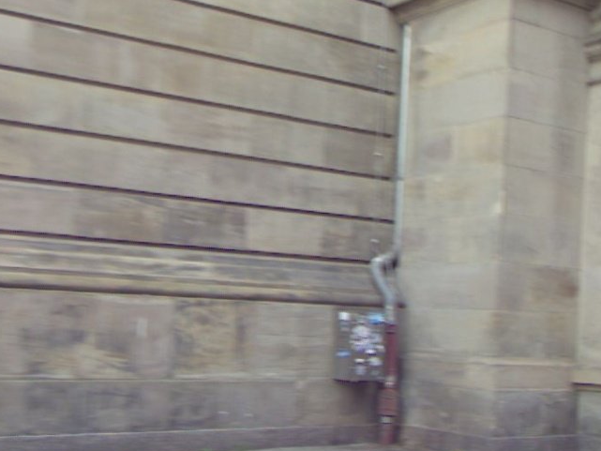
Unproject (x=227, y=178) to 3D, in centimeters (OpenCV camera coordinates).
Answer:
(-77, -45, 950)

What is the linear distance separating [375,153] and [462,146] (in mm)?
1148

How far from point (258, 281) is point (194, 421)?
62.3 inches

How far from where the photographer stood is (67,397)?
790 centimetres

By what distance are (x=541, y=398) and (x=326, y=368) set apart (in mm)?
2204

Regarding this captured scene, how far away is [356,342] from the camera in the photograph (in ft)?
32.1

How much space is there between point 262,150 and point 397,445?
11.0ft

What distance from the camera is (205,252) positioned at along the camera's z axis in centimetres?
929

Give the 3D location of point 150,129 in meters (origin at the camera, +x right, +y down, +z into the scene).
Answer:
(-1.47, -0.89, 9.01)

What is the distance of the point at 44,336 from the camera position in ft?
25.8

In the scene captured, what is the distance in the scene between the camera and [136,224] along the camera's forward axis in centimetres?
879

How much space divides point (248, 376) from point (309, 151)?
8.13 feet

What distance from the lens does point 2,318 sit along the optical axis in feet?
25.0

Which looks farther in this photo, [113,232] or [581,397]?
[581,397]

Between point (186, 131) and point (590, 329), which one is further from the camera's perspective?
point (590, 329)

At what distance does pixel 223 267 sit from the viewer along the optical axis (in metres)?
9.32

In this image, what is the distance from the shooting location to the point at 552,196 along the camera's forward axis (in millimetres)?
10271

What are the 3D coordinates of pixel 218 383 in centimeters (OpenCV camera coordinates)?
(-80, 148, 892)

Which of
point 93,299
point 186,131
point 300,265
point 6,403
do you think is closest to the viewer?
point 6,403

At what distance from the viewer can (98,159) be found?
8.57 m

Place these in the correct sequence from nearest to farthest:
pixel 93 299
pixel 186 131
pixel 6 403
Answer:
pixel 6 403
pixel 93 299
pixel 186 131

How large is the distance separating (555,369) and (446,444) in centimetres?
140

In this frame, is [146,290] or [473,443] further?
[473,443]
